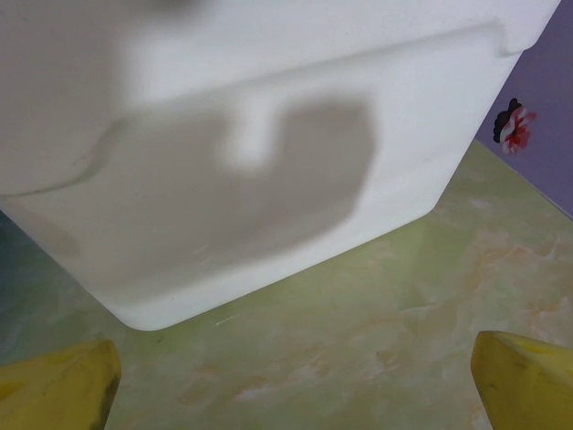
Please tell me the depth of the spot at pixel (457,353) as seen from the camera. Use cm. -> 15.9 cm
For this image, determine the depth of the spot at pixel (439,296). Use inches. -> 7.0 in
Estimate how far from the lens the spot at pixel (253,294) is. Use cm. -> 18.0 cm
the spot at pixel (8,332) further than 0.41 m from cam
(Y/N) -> N
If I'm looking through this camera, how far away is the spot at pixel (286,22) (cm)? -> 7.7 cm
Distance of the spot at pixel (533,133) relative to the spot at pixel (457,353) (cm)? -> 22.7 cm
